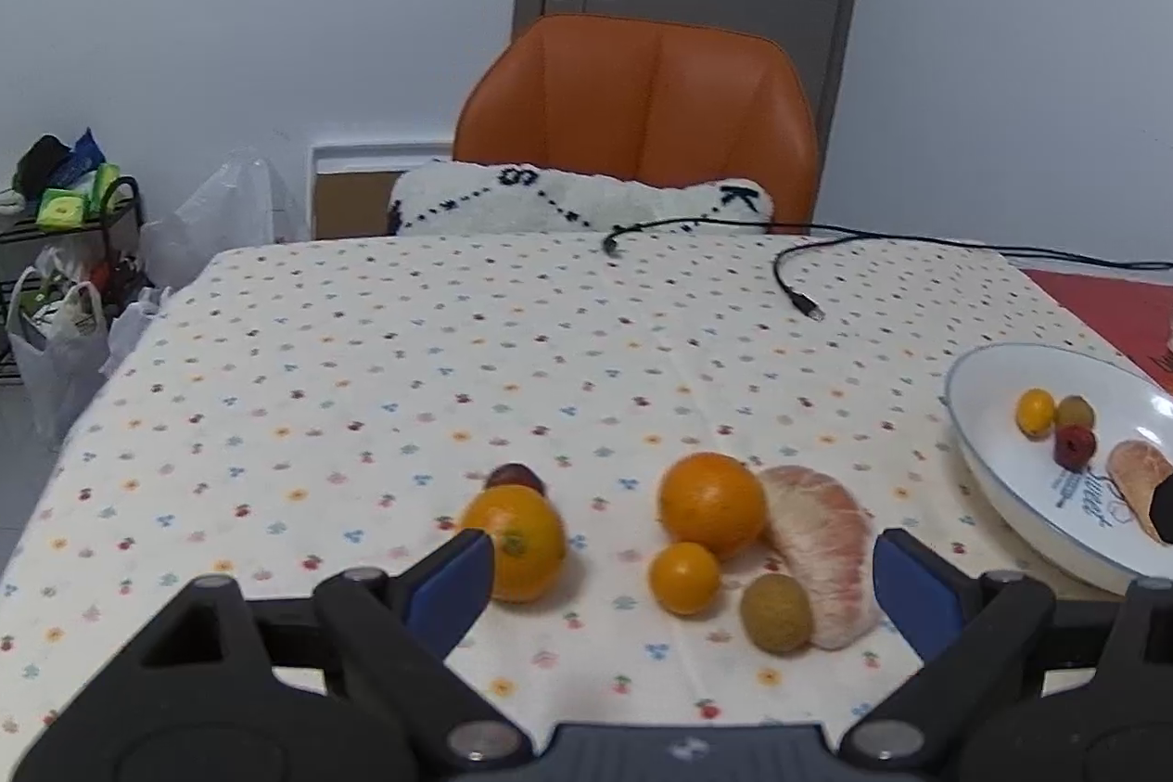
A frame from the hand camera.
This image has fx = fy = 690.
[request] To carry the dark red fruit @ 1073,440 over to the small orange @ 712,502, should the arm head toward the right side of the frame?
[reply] no
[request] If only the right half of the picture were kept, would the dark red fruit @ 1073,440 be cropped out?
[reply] no
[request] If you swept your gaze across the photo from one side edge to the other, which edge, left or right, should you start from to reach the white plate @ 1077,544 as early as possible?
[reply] right
